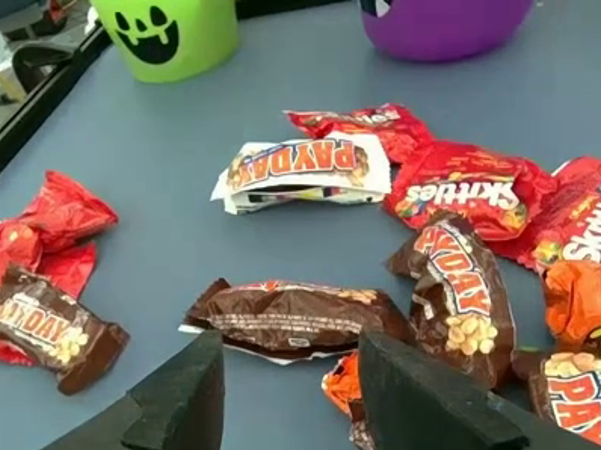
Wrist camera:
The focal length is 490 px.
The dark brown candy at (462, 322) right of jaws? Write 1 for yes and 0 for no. 1
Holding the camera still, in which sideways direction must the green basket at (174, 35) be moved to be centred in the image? right
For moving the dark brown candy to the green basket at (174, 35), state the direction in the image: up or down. up
